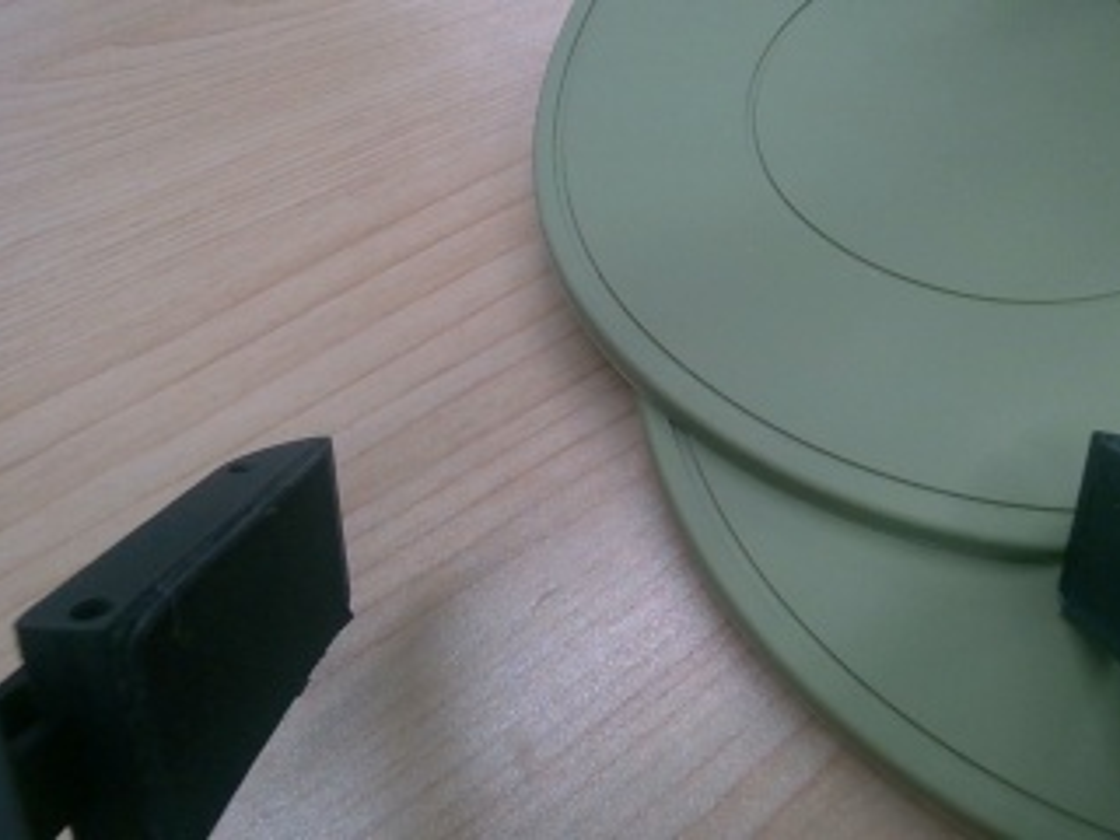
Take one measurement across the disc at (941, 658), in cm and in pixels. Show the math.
True size ≈ 2.7 cm
Edges: (873, 751), (1010, 565)
Apparent size = √((1010 − 873)² + (751 − 565)²) = 231 px
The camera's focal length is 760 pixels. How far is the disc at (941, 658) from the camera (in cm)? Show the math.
Distance from the camera = focal length × true size / apparent size = 760 × 2.7 / 231 = 8.9 cm
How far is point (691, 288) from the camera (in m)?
0.11
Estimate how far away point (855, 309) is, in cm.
10.9
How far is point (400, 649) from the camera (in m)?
0.11
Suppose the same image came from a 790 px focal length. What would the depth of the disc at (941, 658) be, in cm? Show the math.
Distance from the camera = focal length × true size / apparent size = 790 × 2.7 / 231 = 9.2 cm
